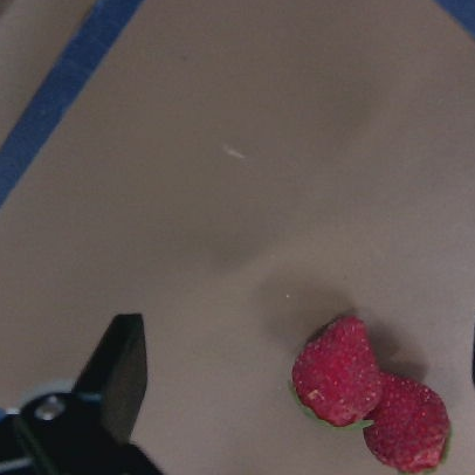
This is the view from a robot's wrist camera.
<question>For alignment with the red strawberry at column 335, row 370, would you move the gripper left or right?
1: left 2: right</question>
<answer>2</answer>
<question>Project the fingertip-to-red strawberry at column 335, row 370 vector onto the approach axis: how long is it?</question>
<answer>0.018 metres</answer>
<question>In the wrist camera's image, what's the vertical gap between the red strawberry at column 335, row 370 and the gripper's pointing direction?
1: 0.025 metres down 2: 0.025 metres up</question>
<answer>1</answer>
